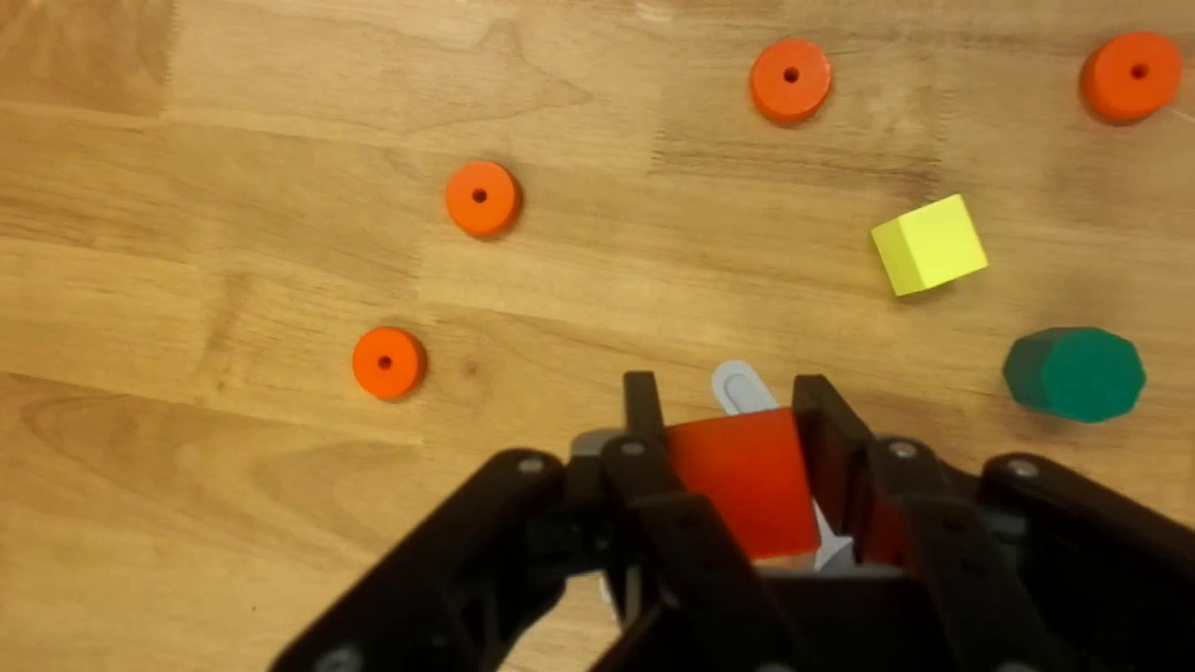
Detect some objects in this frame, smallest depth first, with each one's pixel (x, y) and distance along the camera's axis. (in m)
- green octagonal block: [1082, 374]; 0.279 m
- yellow cube: [936, 244]; 0.294 m

